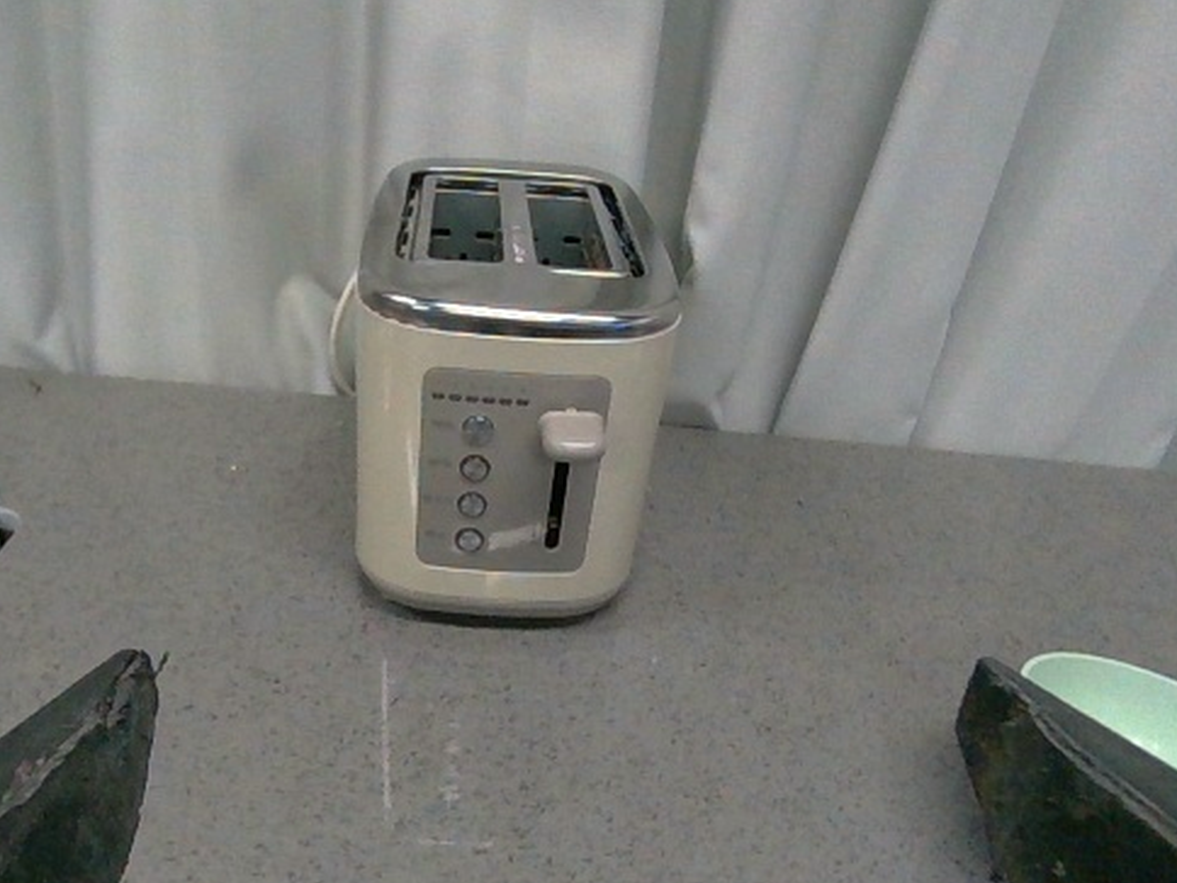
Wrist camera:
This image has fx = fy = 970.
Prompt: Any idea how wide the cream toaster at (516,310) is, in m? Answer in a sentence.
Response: The cream toaster at (516,310) measures 0.142m across.

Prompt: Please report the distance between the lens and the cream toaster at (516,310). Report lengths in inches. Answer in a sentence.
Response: The distance from the camera to the cream toaster at (516,310) is 16.6in.

